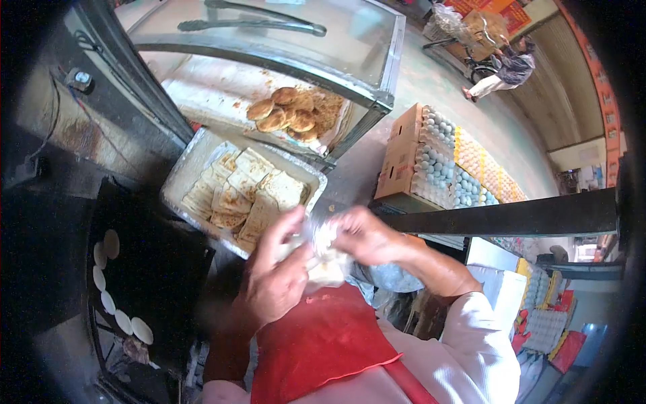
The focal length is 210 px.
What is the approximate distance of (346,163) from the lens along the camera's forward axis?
4.975 feet

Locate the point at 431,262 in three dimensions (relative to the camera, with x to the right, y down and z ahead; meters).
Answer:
(0.178, 0.089, 0.280)

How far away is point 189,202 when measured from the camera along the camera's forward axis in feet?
2.536

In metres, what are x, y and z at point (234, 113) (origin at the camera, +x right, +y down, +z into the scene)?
(-0.296, -0.326, 0.643)

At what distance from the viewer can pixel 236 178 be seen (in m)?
0.855

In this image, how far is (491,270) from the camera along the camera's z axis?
53.4cm

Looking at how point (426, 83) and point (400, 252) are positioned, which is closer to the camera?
point (400, 252)

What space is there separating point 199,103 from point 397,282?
1100mm

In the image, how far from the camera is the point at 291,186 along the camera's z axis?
0.901m

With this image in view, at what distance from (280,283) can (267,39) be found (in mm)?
959

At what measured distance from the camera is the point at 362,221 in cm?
26.3

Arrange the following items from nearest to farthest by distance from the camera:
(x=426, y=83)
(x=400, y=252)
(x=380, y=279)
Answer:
1. (x=400, y=252)
2. (x=380, y=279)
3. (x=426, y=83)

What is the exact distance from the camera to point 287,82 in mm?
711

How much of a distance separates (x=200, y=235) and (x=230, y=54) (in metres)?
0.600

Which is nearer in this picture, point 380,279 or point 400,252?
point 400,252

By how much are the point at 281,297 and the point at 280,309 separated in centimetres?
2.2

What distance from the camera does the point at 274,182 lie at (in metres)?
0.890

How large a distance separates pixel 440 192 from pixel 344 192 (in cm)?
69.5

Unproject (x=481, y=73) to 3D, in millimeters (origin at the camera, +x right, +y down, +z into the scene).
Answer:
(2132, -1707, 1618)

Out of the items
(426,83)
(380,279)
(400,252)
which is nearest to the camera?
(400,252)

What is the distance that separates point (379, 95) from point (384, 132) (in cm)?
132.9

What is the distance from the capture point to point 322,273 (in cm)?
40.3
